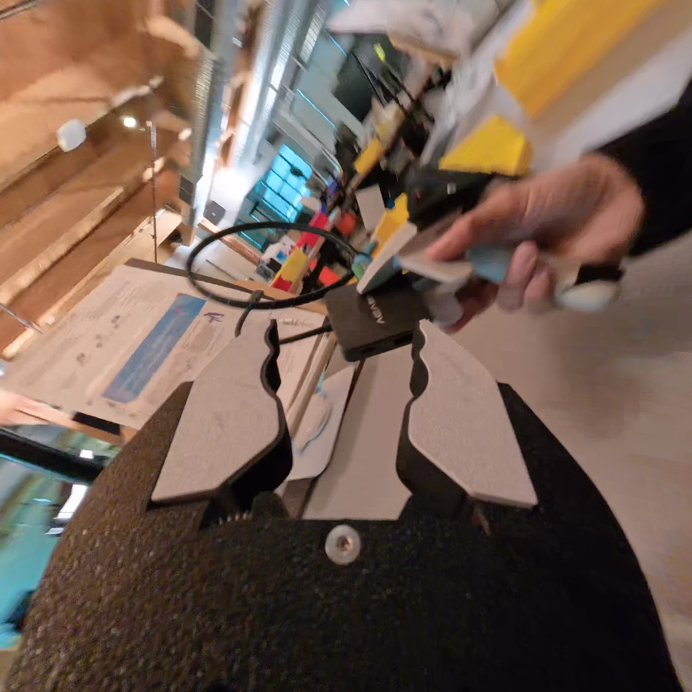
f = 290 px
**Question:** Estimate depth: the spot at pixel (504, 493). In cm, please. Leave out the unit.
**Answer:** 6.1

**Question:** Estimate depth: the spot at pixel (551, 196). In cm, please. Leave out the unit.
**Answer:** 17.4

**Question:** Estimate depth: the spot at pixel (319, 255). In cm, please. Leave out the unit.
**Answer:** 233.2

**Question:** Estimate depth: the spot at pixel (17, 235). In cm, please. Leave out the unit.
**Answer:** 324.4

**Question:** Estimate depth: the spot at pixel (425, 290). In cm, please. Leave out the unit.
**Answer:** 22.8

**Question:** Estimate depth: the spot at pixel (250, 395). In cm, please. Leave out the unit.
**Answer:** 8.4

